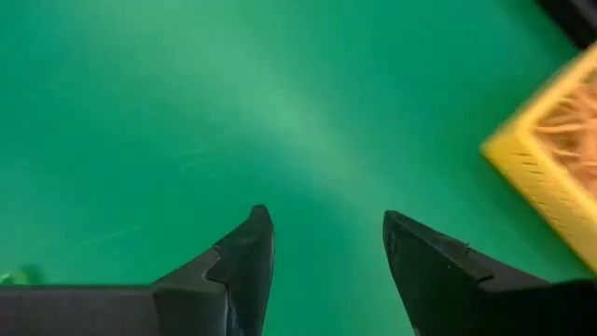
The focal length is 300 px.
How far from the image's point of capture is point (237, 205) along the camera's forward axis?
0.202 metres

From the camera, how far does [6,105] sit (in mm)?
204

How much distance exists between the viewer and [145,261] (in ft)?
0.648

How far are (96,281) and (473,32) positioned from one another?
0.311m

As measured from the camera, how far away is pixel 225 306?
2.17 inches

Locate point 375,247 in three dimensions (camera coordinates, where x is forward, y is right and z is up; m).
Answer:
(0.201, 0.048, -0.052)

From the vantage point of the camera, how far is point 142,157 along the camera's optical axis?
203 millimetres

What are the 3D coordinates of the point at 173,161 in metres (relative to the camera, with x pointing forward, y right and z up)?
(0.204, -0.087, 0.006)

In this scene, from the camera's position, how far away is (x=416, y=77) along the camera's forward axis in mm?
212

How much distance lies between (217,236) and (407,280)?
0.467 ft

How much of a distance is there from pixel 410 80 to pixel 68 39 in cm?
24.1

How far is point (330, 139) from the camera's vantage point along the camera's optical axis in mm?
207

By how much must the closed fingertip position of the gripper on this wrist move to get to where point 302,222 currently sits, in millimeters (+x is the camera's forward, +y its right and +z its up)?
(93, -10, -17)

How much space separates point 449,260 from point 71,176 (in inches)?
9.11

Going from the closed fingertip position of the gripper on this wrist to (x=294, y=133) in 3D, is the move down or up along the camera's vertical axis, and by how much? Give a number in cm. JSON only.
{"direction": "up", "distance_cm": 4.3}

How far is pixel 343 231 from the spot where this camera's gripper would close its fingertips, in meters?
0.097

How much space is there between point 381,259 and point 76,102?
0.767ft

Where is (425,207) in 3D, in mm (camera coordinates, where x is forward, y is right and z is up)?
(204, 83, -26)

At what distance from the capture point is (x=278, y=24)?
213 mm

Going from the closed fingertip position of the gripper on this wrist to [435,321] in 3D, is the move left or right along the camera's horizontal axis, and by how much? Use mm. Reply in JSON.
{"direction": "right", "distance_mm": 22}

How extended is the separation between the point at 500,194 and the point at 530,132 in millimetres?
68

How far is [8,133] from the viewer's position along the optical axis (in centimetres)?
20.3
